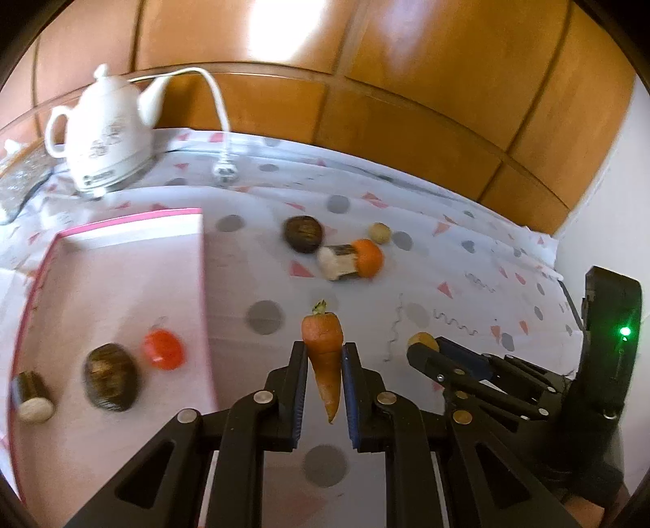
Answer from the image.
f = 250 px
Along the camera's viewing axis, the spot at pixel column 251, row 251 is 0.232 meters out.
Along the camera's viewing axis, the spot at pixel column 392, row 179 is 0.428 meters out.
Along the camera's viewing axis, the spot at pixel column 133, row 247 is 0.196 meters out.
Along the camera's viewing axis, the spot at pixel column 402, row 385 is 0.188 meters out.
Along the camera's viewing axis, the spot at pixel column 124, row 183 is 0.254 meters out.
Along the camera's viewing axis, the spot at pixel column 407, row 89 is 0.305 meters out.
